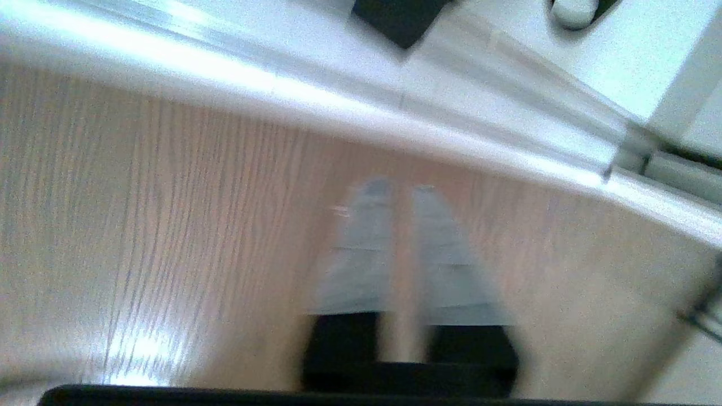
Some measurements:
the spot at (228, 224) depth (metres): 0.32
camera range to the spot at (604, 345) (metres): 1.18
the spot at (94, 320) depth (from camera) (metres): 0.29
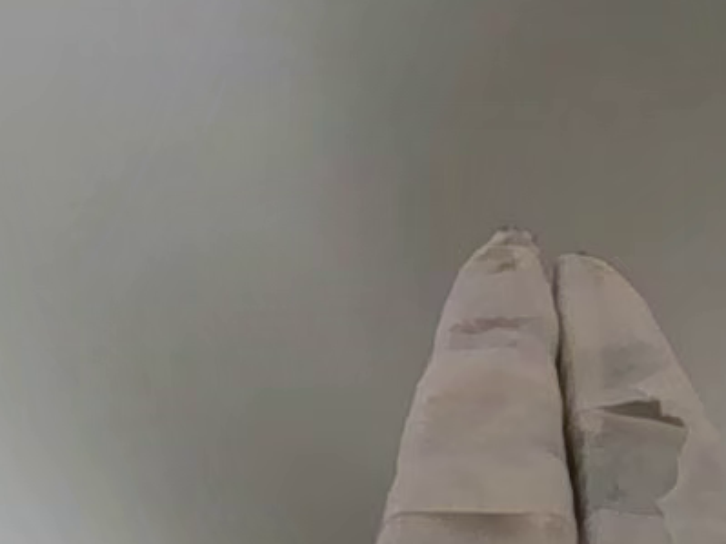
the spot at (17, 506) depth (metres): 0.32
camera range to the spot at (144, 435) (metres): 0.31
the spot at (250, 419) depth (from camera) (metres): 0.30
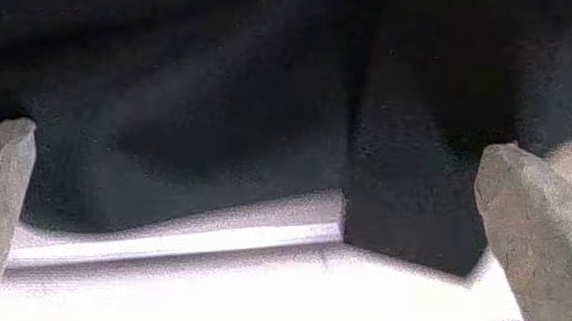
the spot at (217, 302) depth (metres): 0.21
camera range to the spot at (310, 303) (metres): 0.22
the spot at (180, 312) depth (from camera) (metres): 0.21
